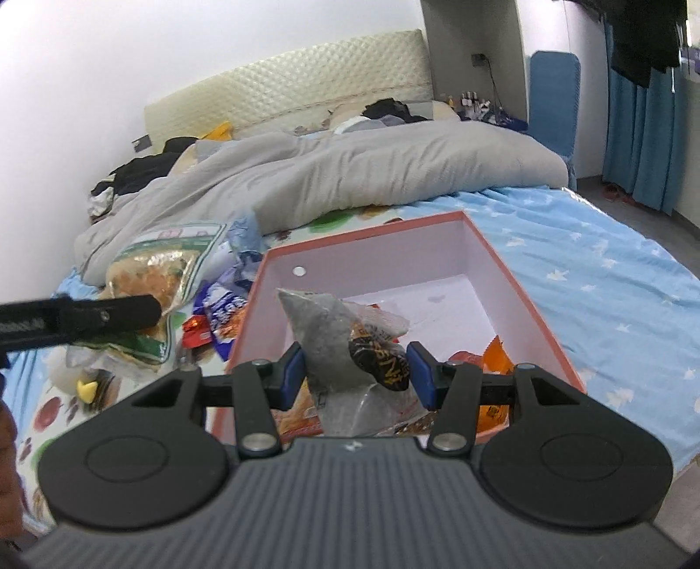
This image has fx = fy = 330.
Is distance camera to pixel [370, 426] smaller than 9.1 inches? Yes.
Pixel [134, 254] and pixel [347, 37]: which one is nearer to the camera? Pixel [134, 254].
Would pixel [318, 188] be more than 49 inches from the camera in this shot? No.
